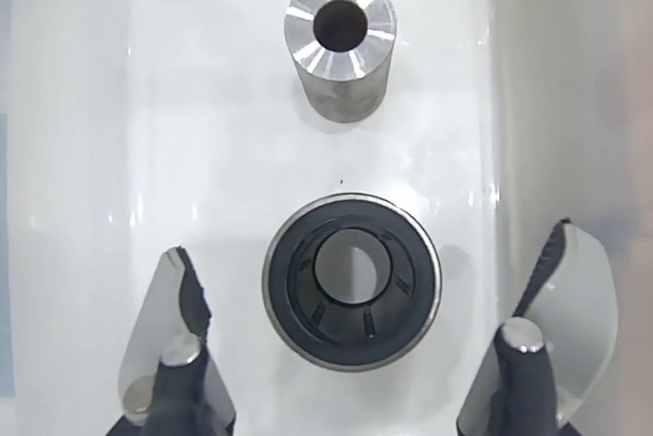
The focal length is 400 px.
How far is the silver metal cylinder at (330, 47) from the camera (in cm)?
13.5
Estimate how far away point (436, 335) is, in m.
0.183
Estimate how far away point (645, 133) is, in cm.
9.5
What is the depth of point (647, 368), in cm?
9.5
